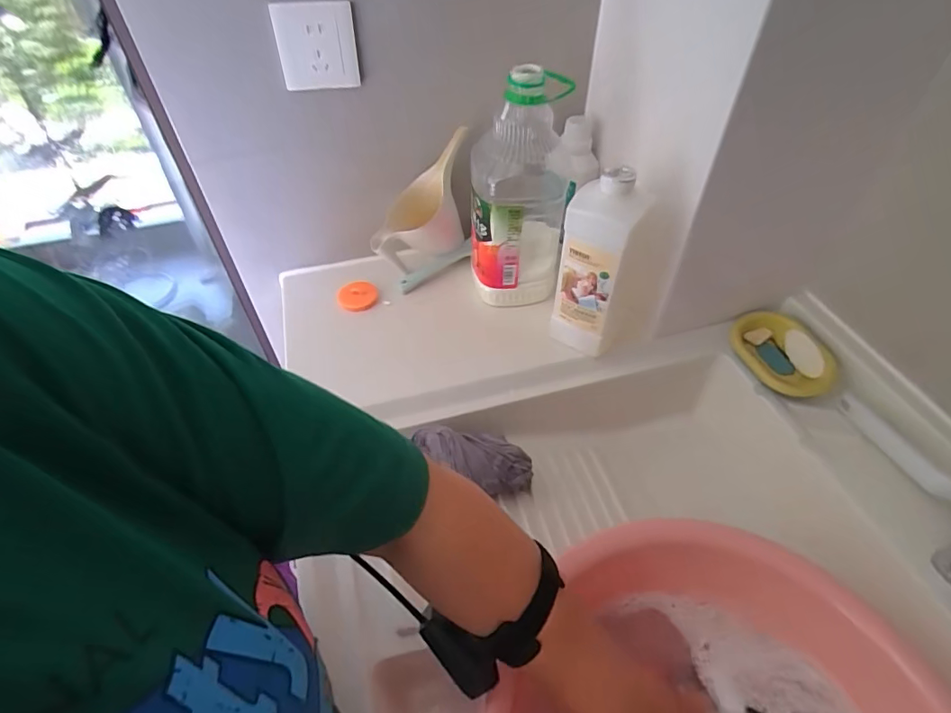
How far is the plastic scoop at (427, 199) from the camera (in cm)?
72.9
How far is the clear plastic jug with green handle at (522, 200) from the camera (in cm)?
66.4
